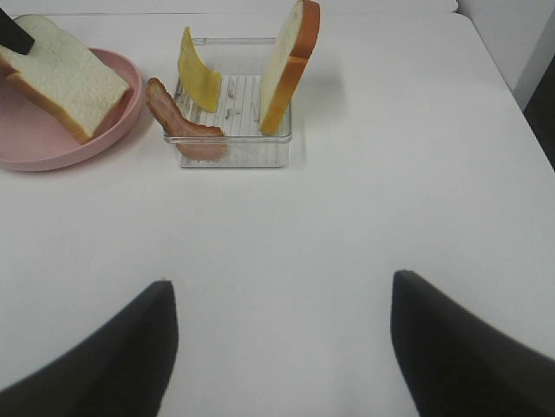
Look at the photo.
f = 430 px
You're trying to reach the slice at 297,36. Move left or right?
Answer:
Right
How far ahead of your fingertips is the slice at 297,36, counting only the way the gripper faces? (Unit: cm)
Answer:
32.3 cm
